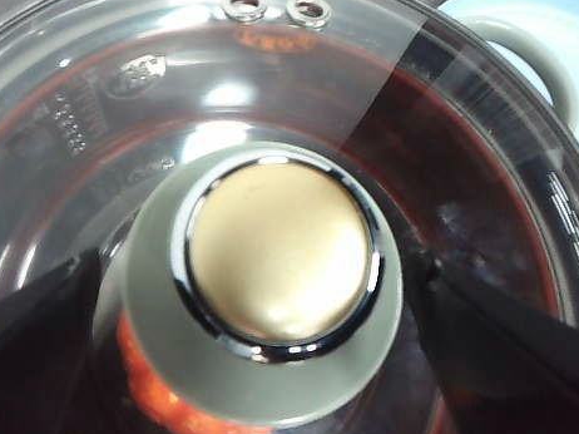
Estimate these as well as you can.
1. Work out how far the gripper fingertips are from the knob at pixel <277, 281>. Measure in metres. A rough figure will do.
That's about 0.02 metres.
